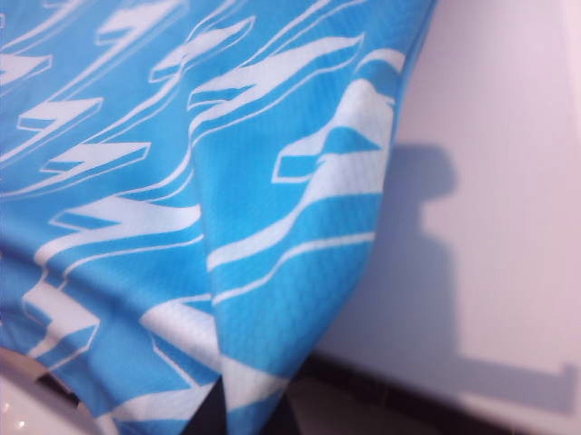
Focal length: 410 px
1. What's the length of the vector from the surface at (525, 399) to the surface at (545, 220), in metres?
0.073 m.
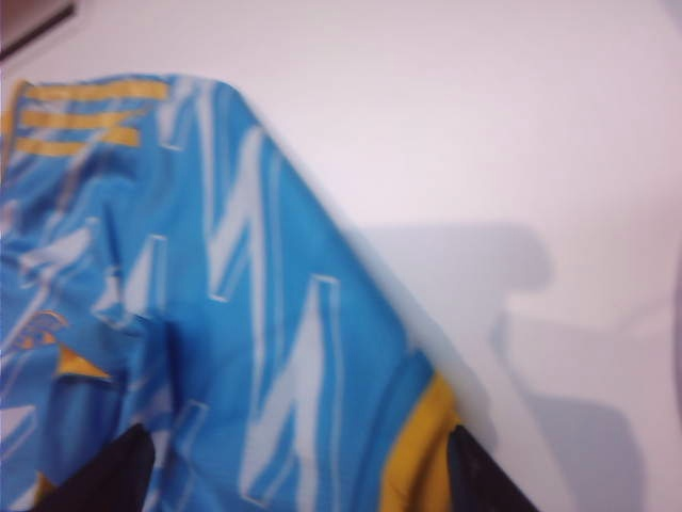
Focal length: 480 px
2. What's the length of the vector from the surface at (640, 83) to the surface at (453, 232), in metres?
0.081 m.
